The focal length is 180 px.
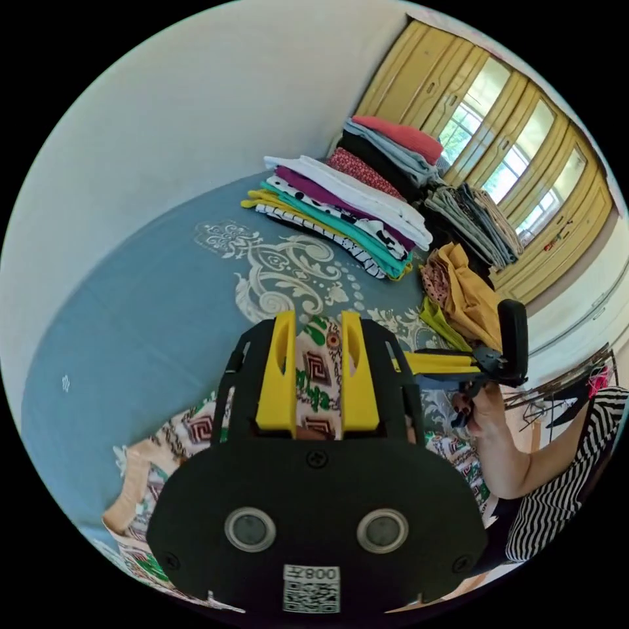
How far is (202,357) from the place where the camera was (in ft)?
0.60

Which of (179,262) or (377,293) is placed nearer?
(179,262)

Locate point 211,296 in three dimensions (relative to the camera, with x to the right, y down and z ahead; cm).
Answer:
(-13.9, -3.1, 21.9)

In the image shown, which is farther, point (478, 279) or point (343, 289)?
point (478, 279)

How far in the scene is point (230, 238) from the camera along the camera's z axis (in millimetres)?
276

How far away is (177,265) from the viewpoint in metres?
0.22

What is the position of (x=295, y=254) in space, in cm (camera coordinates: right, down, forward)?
(-3.7, -11.3, 30.6)

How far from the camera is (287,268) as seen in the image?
0.28m

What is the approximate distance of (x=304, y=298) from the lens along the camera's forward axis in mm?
267

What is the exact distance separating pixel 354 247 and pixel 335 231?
5.0cm

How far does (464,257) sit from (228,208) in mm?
601

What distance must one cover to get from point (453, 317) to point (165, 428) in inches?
18.50

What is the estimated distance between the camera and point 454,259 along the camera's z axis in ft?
1.31

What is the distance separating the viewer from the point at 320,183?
0.26 metres

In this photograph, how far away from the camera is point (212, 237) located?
26.6 centimetres

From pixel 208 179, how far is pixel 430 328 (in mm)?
577

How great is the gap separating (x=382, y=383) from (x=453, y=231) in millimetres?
685

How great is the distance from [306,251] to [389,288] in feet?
0.57

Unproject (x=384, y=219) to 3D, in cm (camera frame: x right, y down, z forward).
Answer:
(10.8, -16.2, 25.8)

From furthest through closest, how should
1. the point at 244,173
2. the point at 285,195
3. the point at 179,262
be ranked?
the point at 244,173
the point at 285,195
the point at 179,262

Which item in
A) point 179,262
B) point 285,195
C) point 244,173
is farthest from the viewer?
point 244,173

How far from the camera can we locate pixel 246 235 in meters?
0.29

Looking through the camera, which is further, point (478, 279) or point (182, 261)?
point (478, 279)
